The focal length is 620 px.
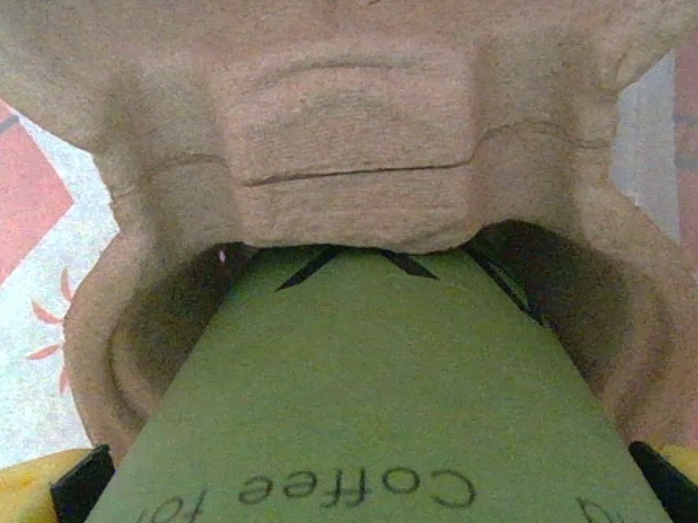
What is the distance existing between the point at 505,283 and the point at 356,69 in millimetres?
44

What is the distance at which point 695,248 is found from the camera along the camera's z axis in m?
0.138

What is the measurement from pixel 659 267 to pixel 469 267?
28 millimetres

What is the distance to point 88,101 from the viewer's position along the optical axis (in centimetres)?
8.2

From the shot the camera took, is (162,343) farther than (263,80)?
Yes

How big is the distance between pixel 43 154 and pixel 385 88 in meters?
0.083

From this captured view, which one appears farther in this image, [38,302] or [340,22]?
[38,302]

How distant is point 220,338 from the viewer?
8.7 centimetres

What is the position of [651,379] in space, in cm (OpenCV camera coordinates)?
(5.2, 2.0, 10.5)

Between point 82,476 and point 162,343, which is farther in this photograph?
point 162,343

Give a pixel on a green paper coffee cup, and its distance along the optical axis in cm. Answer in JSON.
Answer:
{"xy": [381, 399], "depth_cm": 6.6}

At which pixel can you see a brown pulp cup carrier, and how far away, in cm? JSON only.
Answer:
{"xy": [332, 55], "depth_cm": 8.0}

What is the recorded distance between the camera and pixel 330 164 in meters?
0.085

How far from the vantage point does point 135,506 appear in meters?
0.061

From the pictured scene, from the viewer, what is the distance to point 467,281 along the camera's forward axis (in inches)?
3.71

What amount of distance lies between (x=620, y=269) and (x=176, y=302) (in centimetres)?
7.5

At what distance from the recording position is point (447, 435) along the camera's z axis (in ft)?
0.203

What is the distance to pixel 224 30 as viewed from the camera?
8.7 centimetres

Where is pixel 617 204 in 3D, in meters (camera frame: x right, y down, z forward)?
(0.039, -0.008, 0.088)
